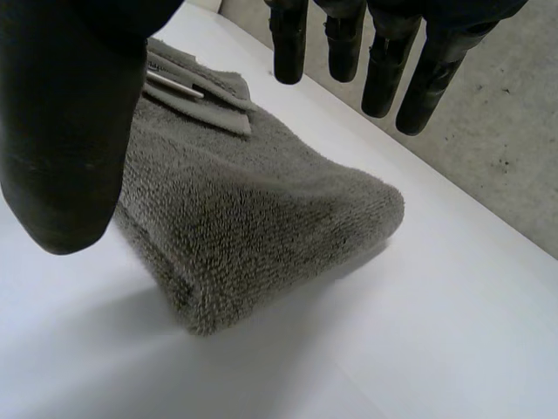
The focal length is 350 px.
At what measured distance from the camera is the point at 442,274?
1.197ft

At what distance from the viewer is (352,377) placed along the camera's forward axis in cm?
22.9

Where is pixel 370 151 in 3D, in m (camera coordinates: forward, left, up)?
(0.560, -0.155, 0.090)

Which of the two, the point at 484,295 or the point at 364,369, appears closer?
the point at 364,369

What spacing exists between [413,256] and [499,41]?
0.428 metres

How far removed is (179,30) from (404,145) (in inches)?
18.85

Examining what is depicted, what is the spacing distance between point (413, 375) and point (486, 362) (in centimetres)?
9.0

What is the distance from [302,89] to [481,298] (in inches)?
18.91

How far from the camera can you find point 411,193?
0.497 metres

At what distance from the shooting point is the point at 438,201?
52.1cm

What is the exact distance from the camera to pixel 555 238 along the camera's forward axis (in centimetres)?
54.3

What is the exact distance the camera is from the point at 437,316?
0.311m

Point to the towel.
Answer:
[262,209]

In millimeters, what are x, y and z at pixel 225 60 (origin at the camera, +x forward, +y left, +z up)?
(603, 89, 257)

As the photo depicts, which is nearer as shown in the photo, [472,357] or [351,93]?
[472,357]

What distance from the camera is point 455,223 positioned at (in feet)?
1.577

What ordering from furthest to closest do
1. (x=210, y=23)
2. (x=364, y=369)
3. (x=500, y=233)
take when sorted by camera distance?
1. (x=210, y=23)
2. (x=500, y=233)
3. (x=364, y=369)

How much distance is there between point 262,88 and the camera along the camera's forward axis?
0.575 metres
